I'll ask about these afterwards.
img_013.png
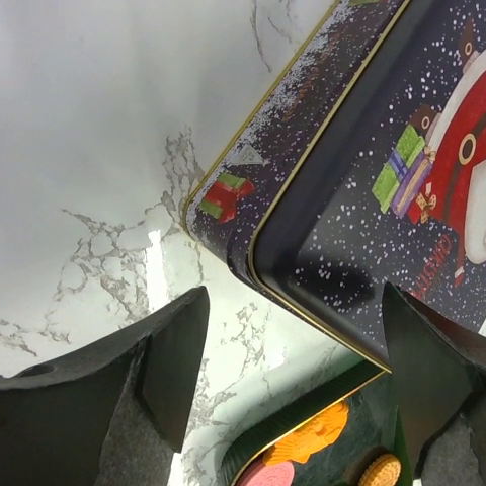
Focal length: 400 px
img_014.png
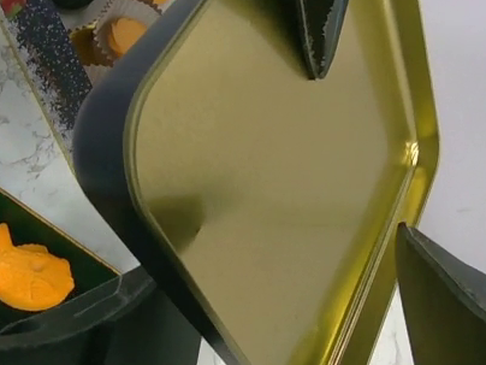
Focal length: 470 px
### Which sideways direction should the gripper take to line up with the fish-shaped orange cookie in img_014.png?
left

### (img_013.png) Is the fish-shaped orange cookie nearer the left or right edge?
right

